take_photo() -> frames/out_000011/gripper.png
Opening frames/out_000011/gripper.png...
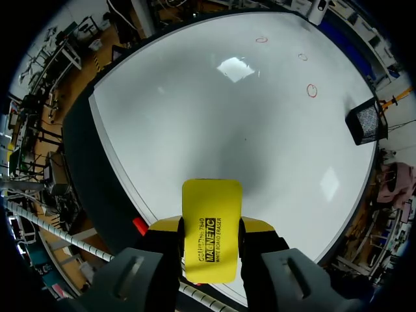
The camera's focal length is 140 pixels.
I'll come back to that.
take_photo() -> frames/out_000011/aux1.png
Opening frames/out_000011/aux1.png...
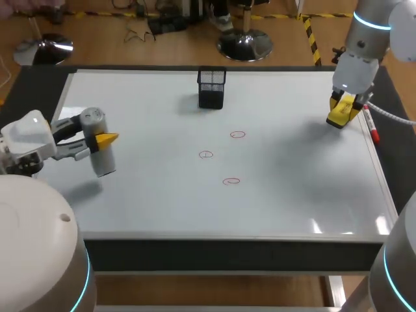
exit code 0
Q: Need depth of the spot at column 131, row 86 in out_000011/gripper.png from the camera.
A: 7.5 inches
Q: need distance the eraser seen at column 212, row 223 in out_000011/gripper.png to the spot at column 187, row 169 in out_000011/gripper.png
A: 3.6 inches
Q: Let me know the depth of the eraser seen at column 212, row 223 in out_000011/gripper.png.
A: 3.7 inches
